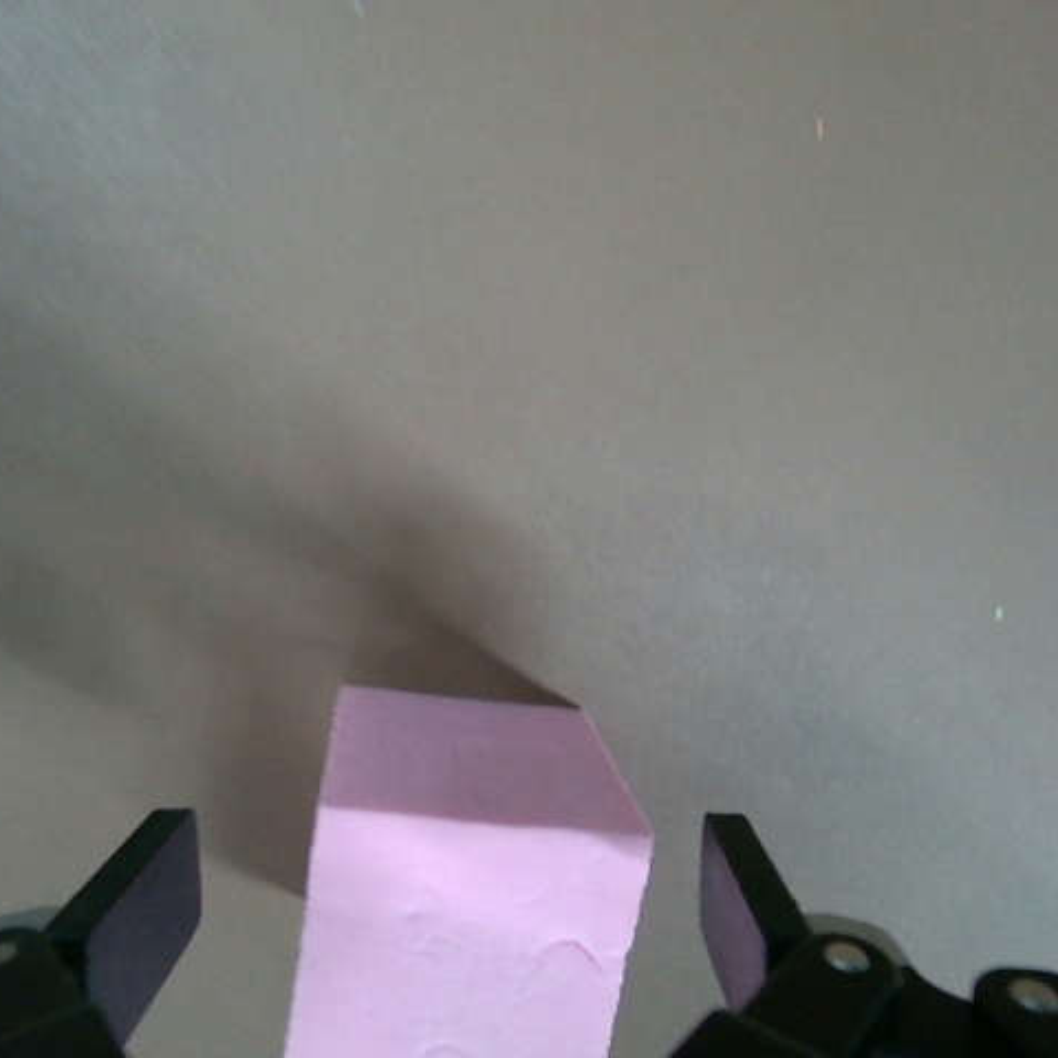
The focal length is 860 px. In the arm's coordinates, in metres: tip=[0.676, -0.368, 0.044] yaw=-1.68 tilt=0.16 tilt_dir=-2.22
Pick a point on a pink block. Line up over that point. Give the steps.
Pink block: at (483, 849)
Where the gripper would land: (449, 861)
Gap right in the picture ≈ 0.006 m
Gap up in the picture ≈ 0.009 m
Picture right, in the arm's axes = (cos(yaw), sin(yaw)) = (cos(-1.68), sin(-1.68)) = (-0.109, -0.994)
Picture up, in the arm's axes = (-sin(yaw), cos(yaw)) = (0.994, -0.109)
Move = gap right * picture right + gap up * picture up = 0.006 * (-0.109, -0.994) + 0.009 * (0.994, -0.109) = (0.008, -0.007) m
Goal = tip + move = (0.676, -0.368) + (0.008, -0.007) = (0.684, -0.375) m
Distance to move = sqrt(0.008^2 + (-0.007)^2) = 0.011 m
Lined up to begin with (within 0.02 m)? 0.011 < 0.02, so yes
